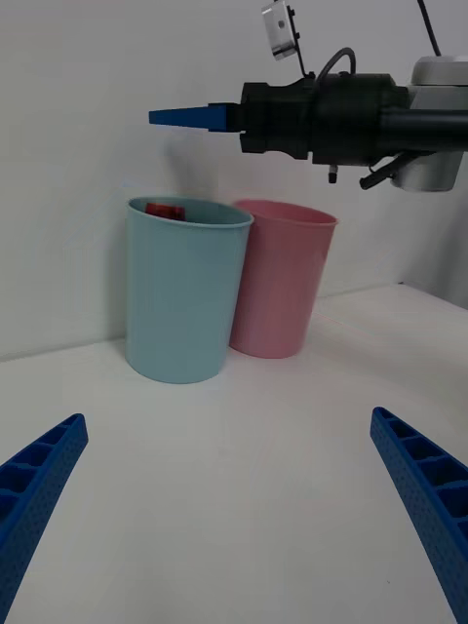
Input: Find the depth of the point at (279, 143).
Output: Its depth is about 33.7 centimetres.
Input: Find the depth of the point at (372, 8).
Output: Its depth is about 65.2 centimetres.
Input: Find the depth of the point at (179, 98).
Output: Its depth is about 50.9 centimetres.
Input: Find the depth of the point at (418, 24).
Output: Its depth is about 72.7 centimetres.
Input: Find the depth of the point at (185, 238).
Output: Its depth is about 40.6 centimetres.
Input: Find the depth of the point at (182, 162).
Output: Its depth is about 54.6 centimetres.
